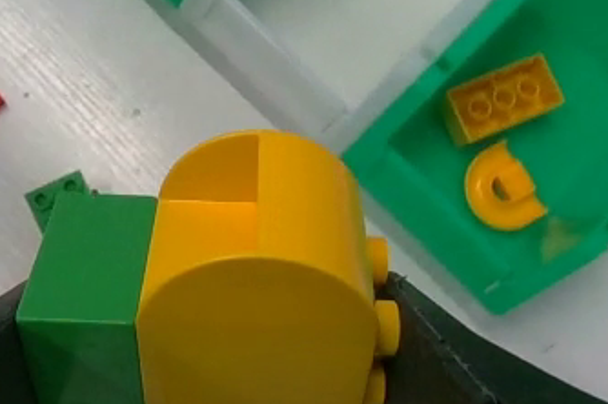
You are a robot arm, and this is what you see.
is the orange brick at (505,99) down or up from the green block at (86,315) in the photo? one word answer -> up
To be at the half-disc, must the green block at (86,315) go farther from the camera or closer to it? -> farther
Should the green block at (86,315) be moved right or left so that it lands in the horizontal middle of the photo? -> right
What horizontal direction, left or right, takes the green block at (86,315) to the half-disc in this picture? -> right
Which horizontal direction does the green block at (86,315) take toward the orange brick at (505,99) in this image, right or left? -> right
